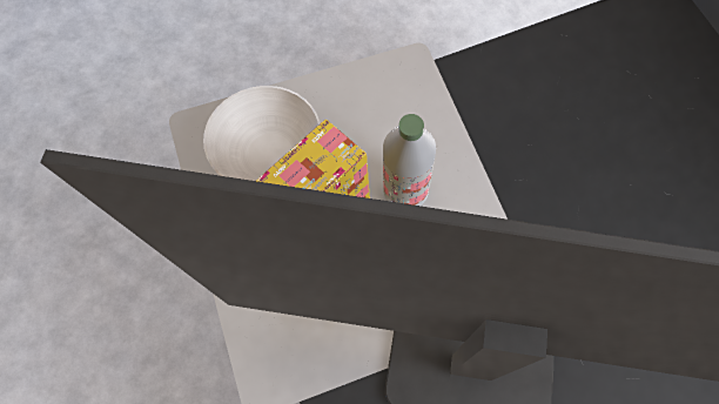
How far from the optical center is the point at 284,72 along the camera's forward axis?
1855 millimetres

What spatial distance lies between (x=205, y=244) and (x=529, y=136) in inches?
23.77

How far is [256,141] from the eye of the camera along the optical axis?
2.861 ft

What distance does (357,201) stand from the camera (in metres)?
0.290

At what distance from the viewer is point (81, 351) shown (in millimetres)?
1544

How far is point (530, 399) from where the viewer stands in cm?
70.4

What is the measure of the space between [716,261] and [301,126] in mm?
669

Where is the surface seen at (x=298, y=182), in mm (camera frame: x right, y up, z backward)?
(-66, 21, -618)

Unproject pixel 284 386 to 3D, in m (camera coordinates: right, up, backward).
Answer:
(-0.098, -0.244, -0.737)

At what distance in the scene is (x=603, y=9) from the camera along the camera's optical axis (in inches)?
37.30

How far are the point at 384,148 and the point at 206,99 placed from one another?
49.61 inches

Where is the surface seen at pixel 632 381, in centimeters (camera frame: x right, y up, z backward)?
(36.8, -24.2, -71.5)

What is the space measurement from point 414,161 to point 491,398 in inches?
12.82

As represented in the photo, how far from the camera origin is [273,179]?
2.037 feet

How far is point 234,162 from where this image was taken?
0.851 metres

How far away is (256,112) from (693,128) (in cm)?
69.5

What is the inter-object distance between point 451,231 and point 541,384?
511 millimetres

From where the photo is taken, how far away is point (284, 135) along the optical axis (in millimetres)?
873
